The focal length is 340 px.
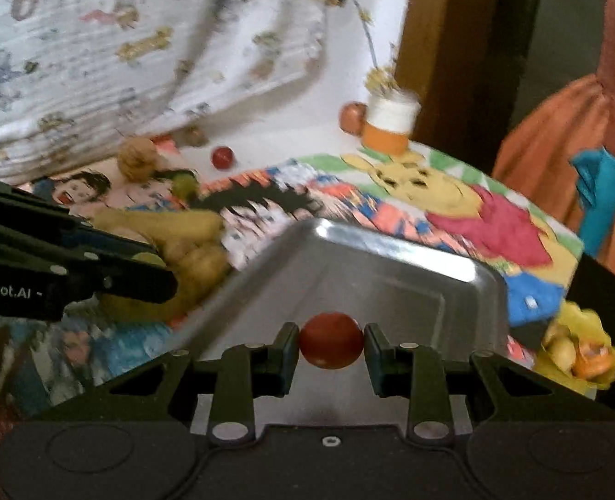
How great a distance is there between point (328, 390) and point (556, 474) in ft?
0.554

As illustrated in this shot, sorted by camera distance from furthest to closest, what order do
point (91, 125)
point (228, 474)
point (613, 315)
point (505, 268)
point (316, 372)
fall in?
point (613, 315)
point (91, 125)
point (505, 268)
point (316, 372)
point (228, 474)

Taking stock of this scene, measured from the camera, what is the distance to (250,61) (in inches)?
16.66

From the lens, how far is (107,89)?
12.90 inches

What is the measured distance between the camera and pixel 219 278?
249 mm

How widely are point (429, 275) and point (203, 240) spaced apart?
0.637 feet

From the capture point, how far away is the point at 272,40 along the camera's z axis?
16.51 inches

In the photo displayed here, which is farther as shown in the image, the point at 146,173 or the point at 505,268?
the point at 146,173

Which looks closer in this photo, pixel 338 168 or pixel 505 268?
pixel 505 268

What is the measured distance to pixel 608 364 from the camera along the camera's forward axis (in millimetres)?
382

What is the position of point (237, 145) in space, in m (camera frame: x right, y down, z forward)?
(-0.105, -0.153, 0.486)

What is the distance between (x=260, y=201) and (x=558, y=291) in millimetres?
311

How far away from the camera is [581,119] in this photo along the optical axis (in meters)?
0.471

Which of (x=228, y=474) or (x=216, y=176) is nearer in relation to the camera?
(x=228, y=474)

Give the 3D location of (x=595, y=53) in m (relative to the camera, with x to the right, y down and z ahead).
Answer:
(0.529, -0.374, 0.391)

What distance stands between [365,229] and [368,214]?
4.7 cm

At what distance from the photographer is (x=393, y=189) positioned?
43.2 cm

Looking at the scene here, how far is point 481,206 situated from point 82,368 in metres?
0.468

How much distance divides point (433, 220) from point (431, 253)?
8.1 cm

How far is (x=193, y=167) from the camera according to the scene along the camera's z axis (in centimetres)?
41.9

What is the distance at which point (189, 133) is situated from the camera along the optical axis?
17.85 inches

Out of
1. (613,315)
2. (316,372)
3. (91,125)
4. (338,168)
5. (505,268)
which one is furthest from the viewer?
(613,315)

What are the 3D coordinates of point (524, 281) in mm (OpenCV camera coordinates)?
(194, 29, 264)
